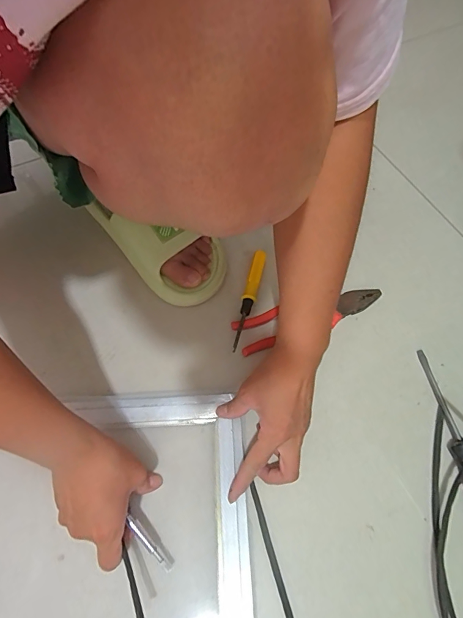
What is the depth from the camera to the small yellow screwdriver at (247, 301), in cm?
47.8
